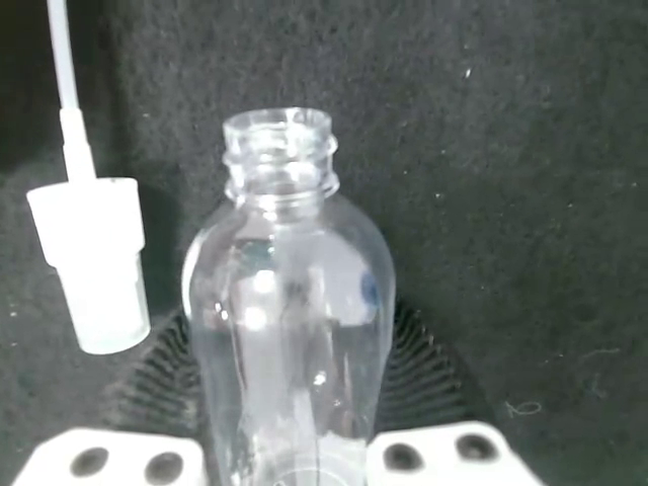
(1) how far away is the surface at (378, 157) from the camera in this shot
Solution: approximately 12.0 cm
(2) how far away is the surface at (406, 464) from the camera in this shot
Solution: approximately 7.9 cm
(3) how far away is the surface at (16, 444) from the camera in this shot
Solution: approximately 14.1 cm
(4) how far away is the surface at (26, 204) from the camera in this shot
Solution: approximately 12.0 cm
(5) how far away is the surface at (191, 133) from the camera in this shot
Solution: approximately 11.6 cm
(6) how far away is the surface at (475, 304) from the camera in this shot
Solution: approximately 13.3 cm
